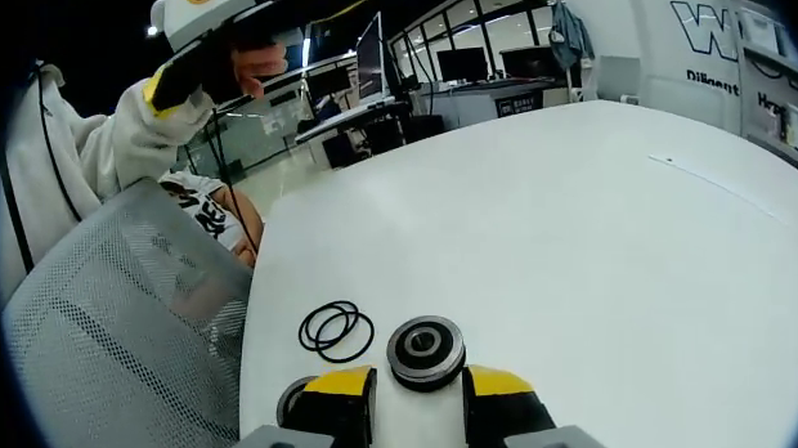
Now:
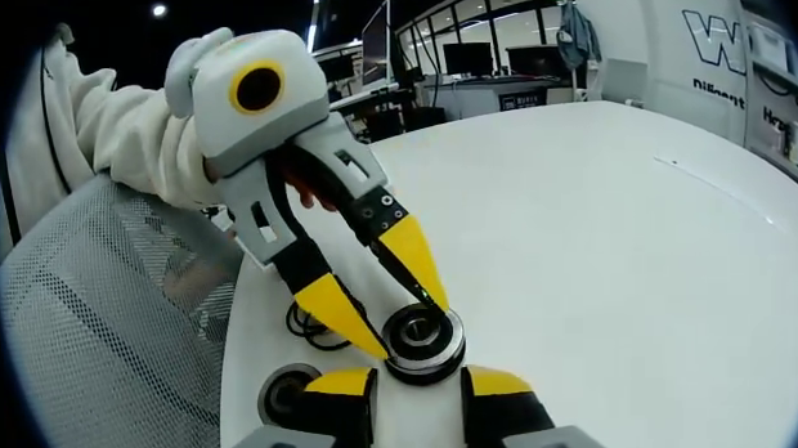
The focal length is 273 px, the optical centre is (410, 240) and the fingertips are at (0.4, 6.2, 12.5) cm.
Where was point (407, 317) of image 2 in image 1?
[411, 329]
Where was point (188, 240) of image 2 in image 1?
[195, 259]
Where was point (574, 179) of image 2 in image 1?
[570, 185]
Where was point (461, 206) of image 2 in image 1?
[460, 217]
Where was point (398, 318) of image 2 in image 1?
[403, 330]
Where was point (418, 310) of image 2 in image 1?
[422, 323]
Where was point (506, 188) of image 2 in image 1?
[504, 197]
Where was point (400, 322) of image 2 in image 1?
[405, 334]
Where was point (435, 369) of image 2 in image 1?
[438, 377]
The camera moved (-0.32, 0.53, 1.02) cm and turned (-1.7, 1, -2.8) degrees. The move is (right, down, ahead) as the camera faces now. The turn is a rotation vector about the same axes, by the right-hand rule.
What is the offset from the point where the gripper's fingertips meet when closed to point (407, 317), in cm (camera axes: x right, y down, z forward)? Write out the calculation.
In image 1: (411, 329)
Lens distortion: small
Corrected for the turn = (411, 329) rotated by (1.7, -1, 2.8) degrees = (402, 320)
Parallax in x = 402 − 407 = -5 px, too small to triangulate
Estimated depth ≈ 13.2 cm
Right of the camera = (x − centre x) × depth / focal length = (407 − 410) × 13.2 / 273 = -0.1 cm
Down from the camera = (y − centre y) × depth / focal length = (317 − 240) × 13.2 / 273 = 3.7 cm
Offset = (right, down, depth) − fingertips = (-0.1, 3.7, 13.2) − (0.4, 6.2, 12.5) = (-0.5, -2.5, 0.7) cm
Between the fingers? no
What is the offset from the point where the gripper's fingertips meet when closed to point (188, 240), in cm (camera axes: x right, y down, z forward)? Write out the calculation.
In image 1: (195, 259)
Lens distortion: too large to triangulate
Estimated depth ≈ 21.7 cm
Right of the camera ≈ -23.5 cm
Down from the camera ≈ 0.0 cm
Offset = (right, down, depth) − fingertips = (-23.5, 0.0, 21.7) − (0.4, 6.2, 12.5) = (-23.9, -6.2, 9.2) cm
Between the fingers? no
